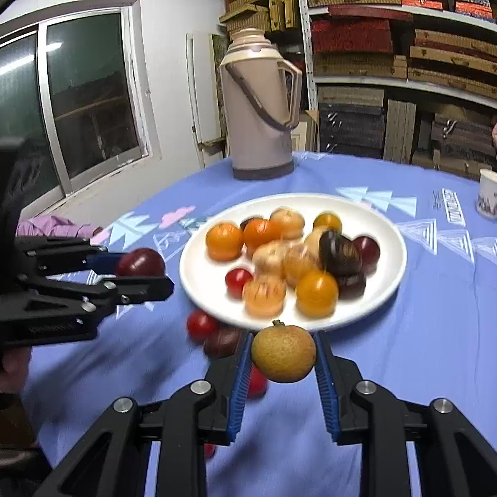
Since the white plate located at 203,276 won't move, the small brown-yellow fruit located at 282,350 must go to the left in the image to meet it.
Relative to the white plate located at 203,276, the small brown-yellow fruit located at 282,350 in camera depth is closer.
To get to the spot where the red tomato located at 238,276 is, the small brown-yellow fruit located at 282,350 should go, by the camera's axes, 4.3 cm to the left, 3.0 cm up and 14.8 cm forward.
